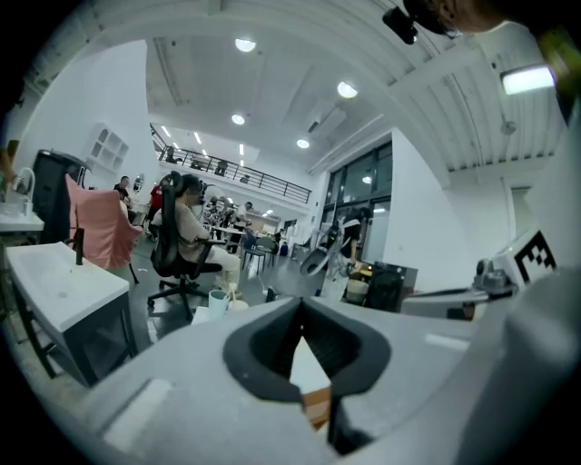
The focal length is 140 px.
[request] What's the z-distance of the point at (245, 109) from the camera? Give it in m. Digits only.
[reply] 4.23
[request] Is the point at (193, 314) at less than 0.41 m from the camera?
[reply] No
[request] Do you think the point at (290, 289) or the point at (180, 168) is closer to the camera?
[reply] point at (290, 289)
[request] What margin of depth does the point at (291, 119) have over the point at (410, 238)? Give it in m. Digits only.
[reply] 2.30
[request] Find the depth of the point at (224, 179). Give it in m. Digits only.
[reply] 5.22
